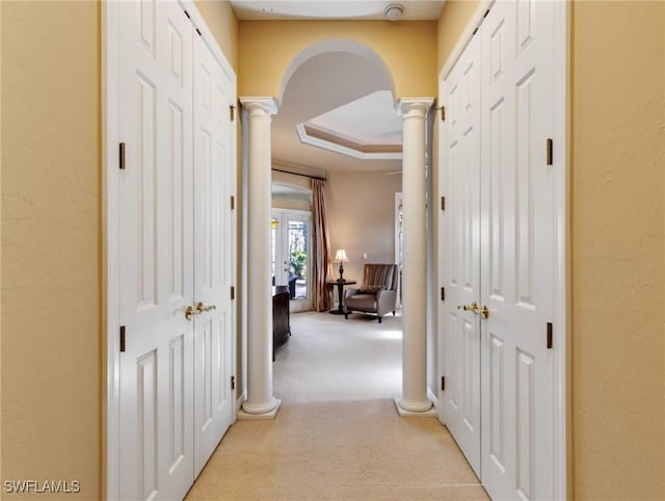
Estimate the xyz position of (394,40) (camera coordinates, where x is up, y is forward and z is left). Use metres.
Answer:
(1.58, 2.74, -0.46)

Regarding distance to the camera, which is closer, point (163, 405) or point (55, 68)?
point (55, 68)

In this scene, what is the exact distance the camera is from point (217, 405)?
228cm

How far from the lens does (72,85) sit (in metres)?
1.04

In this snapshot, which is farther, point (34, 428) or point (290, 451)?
point (290, 451)

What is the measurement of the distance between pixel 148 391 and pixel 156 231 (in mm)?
641

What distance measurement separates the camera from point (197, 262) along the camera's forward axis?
195cm

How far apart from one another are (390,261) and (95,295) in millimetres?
6986

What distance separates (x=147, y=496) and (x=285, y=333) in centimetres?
339

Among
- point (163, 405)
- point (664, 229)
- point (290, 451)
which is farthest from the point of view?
point (290, 451)

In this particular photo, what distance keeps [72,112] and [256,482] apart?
1.86 m

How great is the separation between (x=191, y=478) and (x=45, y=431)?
113 cm

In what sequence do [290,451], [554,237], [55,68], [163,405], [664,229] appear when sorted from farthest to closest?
[290,451] → [163,405] → [554,237] → [55,68] → [664,229]

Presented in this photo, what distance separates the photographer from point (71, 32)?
40.9 inches

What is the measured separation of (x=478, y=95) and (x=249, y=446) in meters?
2.44

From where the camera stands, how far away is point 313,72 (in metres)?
3.64

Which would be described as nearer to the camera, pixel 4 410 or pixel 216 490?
pixel 4 410

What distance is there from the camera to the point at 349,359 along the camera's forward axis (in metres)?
4.18

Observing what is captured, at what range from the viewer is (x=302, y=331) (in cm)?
570

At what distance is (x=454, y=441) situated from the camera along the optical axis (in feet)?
7.62

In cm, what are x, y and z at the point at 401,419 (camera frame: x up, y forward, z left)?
(-122, 264, -50)

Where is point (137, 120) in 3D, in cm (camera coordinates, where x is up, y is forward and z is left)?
(49, 136, 73)

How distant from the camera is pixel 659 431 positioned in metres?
0.85
